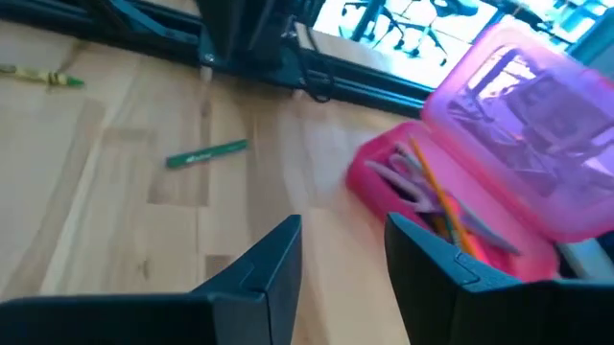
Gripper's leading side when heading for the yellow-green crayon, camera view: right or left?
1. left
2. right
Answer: 1.
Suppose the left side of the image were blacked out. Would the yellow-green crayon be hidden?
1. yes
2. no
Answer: 1.
